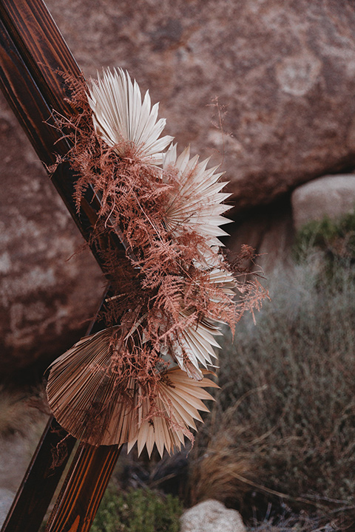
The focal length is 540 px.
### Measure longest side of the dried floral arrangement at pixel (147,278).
End to end, the dried floral arrangement at pixel (147,278) spans about 822 mm.

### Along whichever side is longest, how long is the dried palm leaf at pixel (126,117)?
Tip to tip, the dried palm leaf at pixel (126,117) measures about 230 mm.

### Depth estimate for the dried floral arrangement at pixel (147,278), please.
Measured from the camera, the dried floral arrangement at pixel (147,278) is 1101 mm away.

